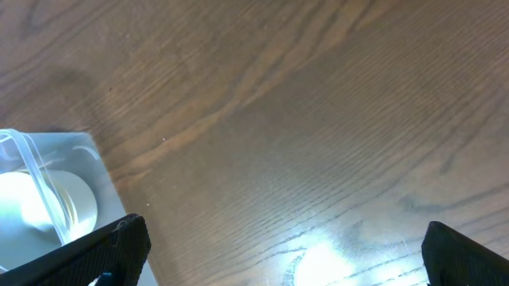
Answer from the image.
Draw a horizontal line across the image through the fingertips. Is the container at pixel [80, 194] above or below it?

Above

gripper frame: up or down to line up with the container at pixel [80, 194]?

Down

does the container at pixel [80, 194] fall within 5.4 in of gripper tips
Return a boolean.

False

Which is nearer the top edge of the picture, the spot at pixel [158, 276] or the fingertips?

The fingertips

